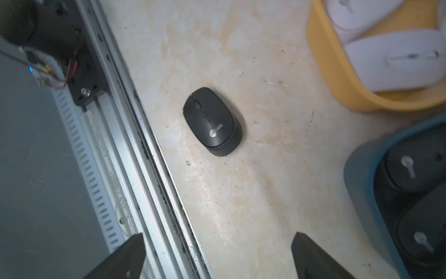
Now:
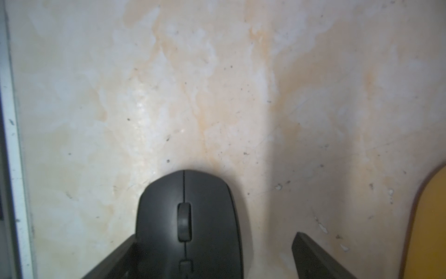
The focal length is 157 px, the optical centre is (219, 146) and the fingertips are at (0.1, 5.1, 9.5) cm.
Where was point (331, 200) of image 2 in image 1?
[267, 68]
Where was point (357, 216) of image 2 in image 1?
[284, 66]
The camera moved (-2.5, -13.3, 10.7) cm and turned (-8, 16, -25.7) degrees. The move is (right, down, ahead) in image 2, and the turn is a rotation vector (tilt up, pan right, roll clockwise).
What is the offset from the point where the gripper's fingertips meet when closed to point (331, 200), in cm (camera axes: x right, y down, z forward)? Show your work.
Match in image 1: (267, 68)
Lens distortion: small, but non-square pixels can throw off triangulation
Depth ≈ 10.2 cm
Right of the camera ≈ 7.3 cm
Down from the camera ≈ 3.3 cm
From the fingertips = (right, down, depth) - fingertips = (7.3, 3.3, 10.2) - (0.1, 5.1, 9.5) = (7.2, -1.8, 0.7) cm
Between the fingers? no
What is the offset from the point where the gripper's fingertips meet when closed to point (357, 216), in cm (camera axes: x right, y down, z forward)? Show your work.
Match in image 1: (284, 66)
Lens distortion: small, but non-square pixels can throw off triangulation
Depth ≈ 10.4 cm
Right of the camera ≈ 9.2 cm
Down from the camera ≈ 4.3 cm
From the fingertips = (right, down, depth) - fingertips = (9.2, 4.3, 10.4) - (0.1, 5.1, 9.5) = (9.1, -0.8, 0.9) cm
Between the fingers? no
